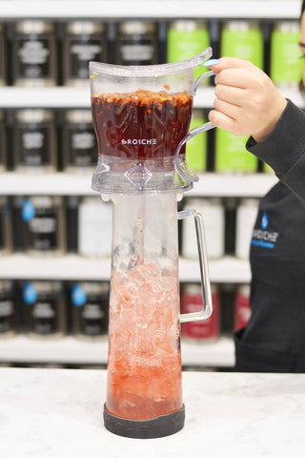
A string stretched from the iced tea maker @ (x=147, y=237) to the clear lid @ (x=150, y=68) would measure 19.9 centimetres.
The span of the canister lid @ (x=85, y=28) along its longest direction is 8.3 centimetres.
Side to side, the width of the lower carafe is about 11.3 centimetres.
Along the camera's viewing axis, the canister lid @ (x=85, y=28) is 208.2 centimetres out.
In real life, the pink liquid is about 18.4 centimetres long.
